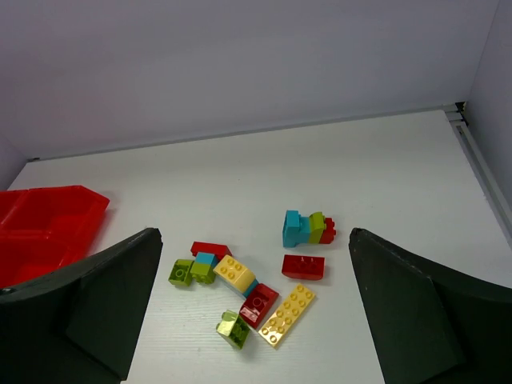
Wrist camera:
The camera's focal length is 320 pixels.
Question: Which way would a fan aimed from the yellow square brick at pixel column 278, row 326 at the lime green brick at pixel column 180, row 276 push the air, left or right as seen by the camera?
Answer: left

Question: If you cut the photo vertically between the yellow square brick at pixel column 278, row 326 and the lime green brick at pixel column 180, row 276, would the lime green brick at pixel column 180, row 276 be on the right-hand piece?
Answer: no

